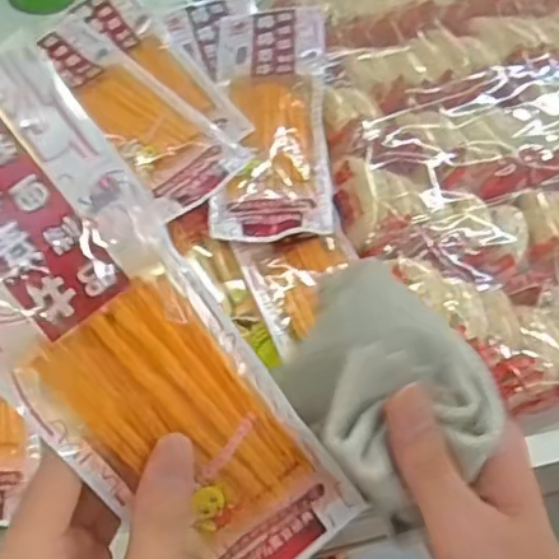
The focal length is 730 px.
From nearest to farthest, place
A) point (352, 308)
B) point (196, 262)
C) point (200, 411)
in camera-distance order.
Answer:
point (200, 411)
point (352, 308)
point (196, 262)

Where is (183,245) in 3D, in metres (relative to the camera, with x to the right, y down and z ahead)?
(-0.067, -0.023, 0.514)

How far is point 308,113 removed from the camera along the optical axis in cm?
55.1

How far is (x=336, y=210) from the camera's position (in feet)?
1.757

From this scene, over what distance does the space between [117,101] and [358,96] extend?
18.2 centimetres

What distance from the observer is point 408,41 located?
2.028ft

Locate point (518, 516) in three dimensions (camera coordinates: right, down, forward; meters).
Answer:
(0.098, 0.098, 0.296)

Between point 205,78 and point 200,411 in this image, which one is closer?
point 200,411

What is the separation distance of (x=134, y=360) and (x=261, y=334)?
0.708ft

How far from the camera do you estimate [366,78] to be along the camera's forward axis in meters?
0.587

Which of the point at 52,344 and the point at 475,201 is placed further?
the point at 475,201

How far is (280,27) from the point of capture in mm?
612

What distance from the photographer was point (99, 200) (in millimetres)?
249

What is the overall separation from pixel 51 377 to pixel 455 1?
1.745 feet

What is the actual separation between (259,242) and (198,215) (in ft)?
0.178

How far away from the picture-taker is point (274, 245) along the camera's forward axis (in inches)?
19.83

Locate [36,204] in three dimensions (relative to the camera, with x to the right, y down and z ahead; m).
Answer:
(-0.080, -0.024, 0.245)

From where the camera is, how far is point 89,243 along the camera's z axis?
24.8cm

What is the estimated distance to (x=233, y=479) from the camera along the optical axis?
28.6 centimetres

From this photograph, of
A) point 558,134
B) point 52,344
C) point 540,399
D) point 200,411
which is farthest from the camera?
point 558,134

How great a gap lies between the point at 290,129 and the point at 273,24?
128 mm

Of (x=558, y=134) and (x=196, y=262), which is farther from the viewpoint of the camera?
(x=558, y=134)

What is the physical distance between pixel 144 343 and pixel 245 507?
85 mm
